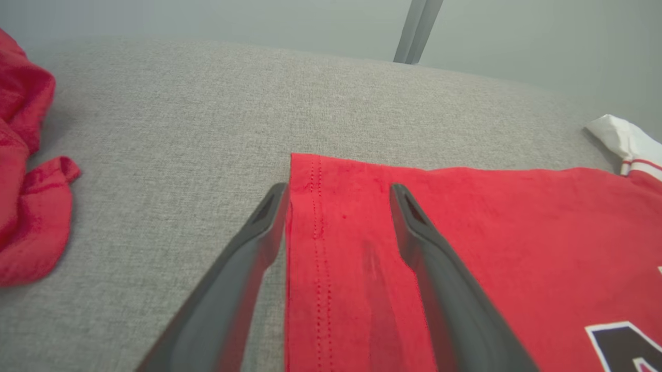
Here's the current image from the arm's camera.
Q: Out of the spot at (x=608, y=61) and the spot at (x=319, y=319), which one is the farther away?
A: spot at (x=608, y=61)
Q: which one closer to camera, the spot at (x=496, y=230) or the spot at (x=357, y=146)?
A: spot at (x=496, y=230)
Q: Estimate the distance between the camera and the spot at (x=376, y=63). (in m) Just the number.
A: 0.303
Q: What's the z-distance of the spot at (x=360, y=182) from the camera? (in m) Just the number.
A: 0.158
